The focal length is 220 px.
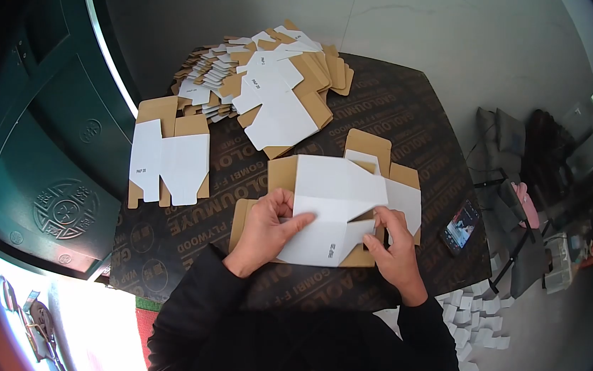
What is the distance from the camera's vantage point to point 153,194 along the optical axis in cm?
37.7

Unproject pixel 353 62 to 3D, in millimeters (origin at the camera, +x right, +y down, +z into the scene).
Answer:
(191, -431, 658)

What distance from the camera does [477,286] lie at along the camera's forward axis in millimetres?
979

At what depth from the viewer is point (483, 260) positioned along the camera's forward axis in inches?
15.17

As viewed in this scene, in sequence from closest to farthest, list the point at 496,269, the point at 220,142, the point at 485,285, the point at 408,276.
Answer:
the point at 408,276 < the point at 220,142 < the point at 485,285 < the point at 496,269

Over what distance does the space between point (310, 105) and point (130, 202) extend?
0.456 metres

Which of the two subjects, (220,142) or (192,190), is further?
(220,142)

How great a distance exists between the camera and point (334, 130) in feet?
1.651

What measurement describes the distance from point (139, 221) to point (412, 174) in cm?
61.2

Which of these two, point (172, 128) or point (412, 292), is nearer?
point (412, 292)

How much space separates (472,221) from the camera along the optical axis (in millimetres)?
422

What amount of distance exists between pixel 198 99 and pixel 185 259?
0.353 meters

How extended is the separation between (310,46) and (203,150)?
418 millimetres

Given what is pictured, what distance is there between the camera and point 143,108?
0.399 meters

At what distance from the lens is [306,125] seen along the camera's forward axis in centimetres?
46.7

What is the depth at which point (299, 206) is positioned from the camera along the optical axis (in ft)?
1.037

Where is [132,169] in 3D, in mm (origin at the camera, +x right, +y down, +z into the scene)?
(-362, -35, 378)

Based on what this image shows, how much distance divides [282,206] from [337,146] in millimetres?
237

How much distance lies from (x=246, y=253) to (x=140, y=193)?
289 millimetres

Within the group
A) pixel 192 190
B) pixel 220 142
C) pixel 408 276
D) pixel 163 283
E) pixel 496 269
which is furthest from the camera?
pixel 496 269

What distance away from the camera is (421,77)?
26.48 inches

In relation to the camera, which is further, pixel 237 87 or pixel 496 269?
pixel 496 269

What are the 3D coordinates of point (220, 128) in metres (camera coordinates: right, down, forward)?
(-0.177, -0.130, 0.475)
